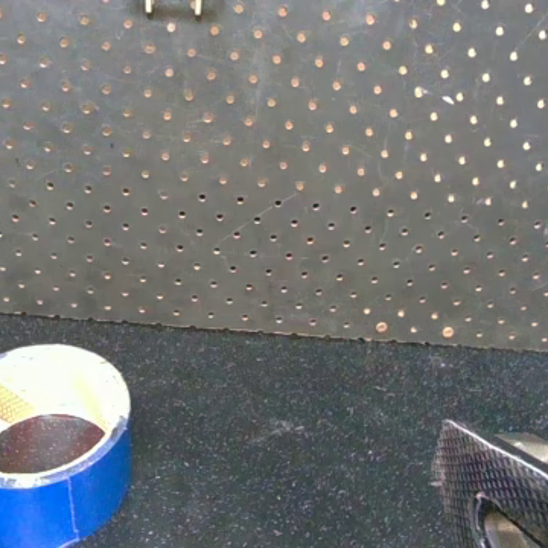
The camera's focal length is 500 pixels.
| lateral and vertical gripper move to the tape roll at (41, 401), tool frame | 9.9 cm to the left, 12.7 cm down |
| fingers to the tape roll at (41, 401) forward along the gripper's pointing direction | 14.7 cm |
